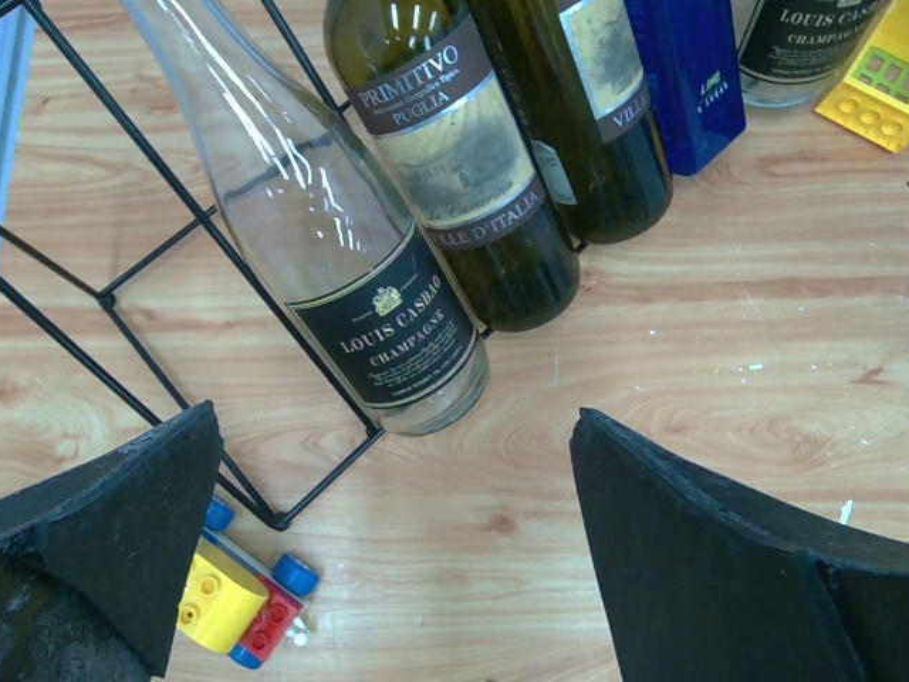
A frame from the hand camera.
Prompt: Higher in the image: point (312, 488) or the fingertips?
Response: the fingertips

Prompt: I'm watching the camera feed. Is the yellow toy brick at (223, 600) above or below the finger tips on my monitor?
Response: below

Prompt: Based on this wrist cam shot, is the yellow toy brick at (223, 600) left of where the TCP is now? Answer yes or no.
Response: yes

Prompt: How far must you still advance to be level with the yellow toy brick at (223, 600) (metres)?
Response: about 0.009 metres

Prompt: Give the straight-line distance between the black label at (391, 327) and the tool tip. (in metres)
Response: about 0.152 metres

